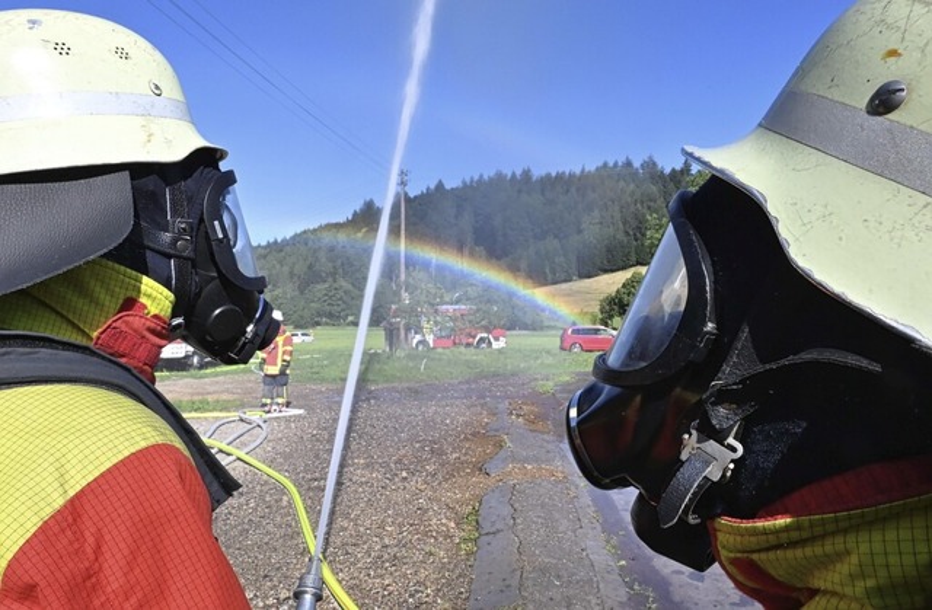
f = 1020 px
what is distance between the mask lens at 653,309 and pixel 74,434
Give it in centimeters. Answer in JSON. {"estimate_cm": 45.7}
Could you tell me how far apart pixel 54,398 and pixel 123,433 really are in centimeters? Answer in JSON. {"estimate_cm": 5.9}
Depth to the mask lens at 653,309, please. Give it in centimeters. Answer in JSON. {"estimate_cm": 81.2}
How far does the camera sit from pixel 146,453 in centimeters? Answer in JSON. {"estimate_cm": 77.4}
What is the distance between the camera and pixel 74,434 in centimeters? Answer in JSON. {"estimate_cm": 77.0}
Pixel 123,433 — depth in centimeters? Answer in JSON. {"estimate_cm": 77.4}
